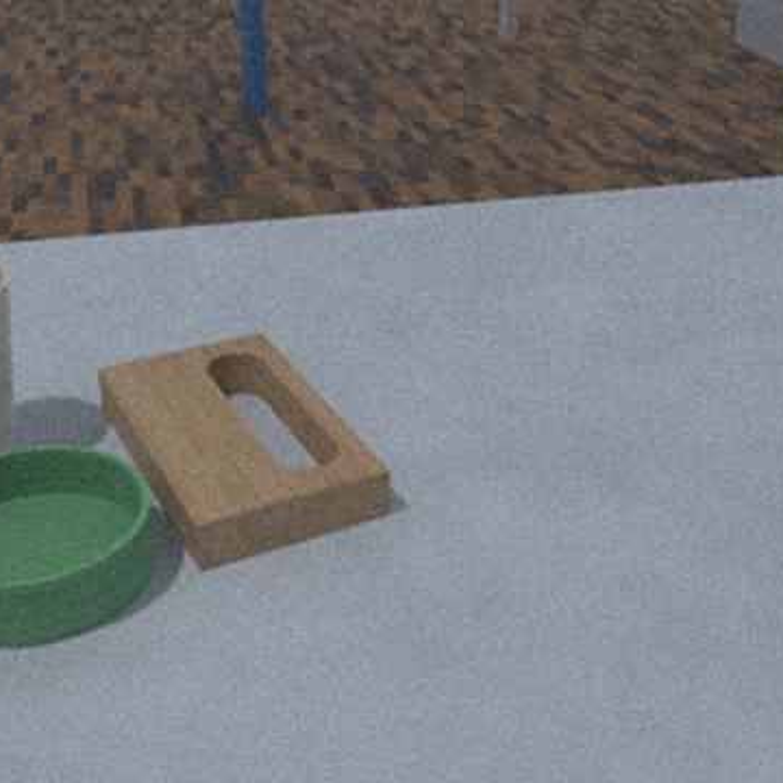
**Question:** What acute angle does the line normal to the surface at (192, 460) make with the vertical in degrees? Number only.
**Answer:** 0

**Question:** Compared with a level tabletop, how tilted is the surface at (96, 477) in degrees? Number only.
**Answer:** 89

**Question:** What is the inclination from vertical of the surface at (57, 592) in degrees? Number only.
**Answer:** 1

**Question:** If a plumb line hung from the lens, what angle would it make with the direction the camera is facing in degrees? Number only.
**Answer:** 60

